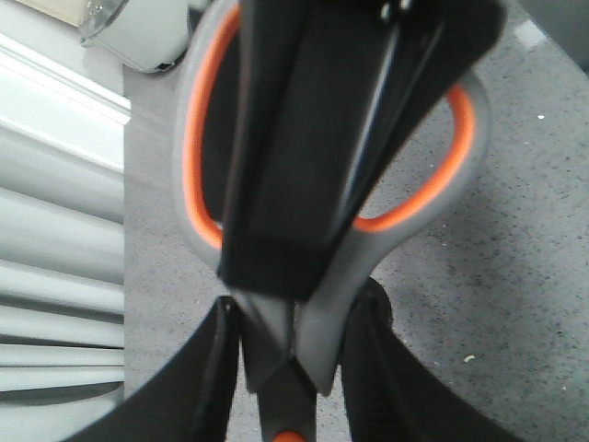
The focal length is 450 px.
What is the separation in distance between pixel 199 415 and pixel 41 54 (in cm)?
90.6

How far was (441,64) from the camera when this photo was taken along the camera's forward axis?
0.259 feet

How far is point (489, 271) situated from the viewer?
34.8cm

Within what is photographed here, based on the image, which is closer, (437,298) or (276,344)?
(276,344)

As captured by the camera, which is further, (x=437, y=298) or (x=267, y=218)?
(x=437, y=298)

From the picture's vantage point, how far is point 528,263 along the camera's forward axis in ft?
1.087

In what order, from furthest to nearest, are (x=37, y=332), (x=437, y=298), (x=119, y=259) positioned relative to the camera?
(x=119, y=259)
(x=37, y=332)
(x=437, y=298)

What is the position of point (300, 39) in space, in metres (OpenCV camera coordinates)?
(0.001, -0.026, 0.071)

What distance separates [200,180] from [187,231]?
0.042ft

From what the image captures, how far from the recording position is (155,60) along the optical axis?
2.684 ft

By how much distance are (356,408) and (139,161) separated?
777mm

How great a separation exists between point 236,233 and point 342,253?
2.6 cm

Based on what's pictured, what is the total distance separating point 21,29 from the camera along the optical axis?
2.694ft

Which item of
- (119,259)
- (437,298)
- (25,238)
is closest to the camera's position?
(437,298)

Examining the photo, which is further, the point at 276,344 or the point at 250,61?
the point at 276,344

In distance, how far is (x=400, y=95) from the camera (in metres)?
0.077

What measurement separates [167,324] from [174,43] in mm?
482

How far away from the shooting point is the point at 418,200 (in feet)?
0.313

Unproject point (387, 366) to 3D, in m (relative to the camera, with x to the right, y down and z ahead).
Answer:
(0.017, 0.029, 0.082)

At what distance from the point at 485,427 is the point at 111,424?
0.172ft

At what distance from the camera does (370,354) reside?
87 mm

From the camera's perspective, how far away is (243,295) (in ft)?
0.350

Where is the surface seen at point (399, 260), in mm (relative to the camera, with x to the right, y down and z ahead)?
(93, 51, 402)
